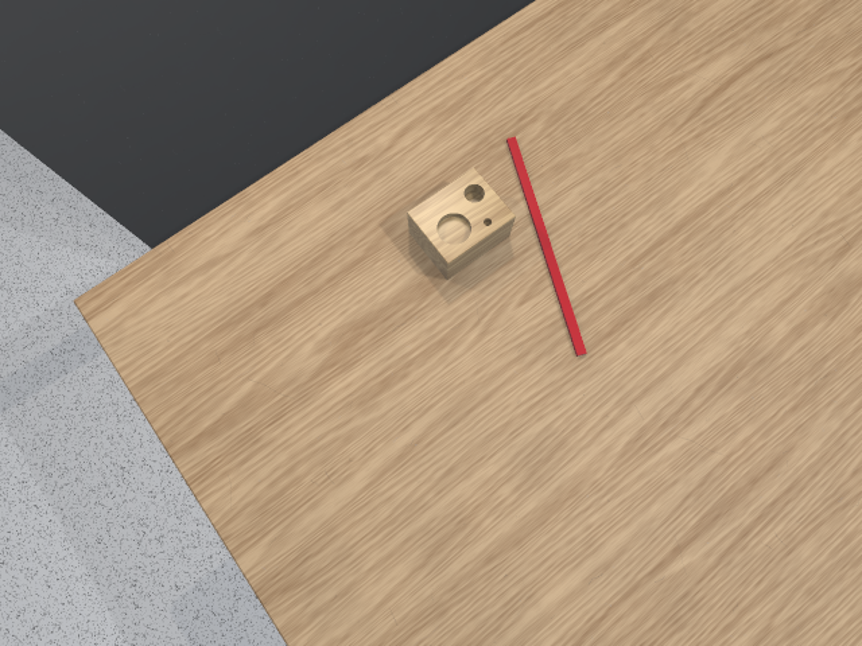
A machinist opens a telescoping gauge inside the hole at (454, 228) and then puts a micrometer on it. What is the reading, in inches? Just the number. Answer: 1.2
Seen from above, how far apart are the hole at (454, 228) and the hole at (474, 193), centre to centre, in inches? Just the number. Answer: 1.5
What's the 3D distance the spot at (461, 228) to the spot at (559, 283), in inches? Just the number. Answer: 4.1
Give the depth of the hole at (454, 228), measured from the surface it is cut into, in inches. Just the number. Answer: 0.3
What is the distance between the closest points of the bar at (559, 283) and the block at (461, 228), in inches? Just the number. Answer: 1.0
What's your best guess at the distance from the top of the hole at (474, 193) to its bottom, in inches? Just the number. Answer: 0.6
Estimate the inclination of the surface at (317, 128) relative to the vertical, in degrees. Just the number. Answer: 0
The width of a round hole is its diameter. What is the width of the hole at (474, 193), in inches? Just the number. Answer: 0.7
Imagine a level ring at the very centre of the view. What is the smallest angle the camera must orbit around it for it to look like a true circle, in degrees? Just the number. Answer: 15
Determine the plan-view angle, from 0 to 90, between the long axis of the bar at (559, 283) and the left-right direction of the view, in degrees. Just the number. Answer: 76
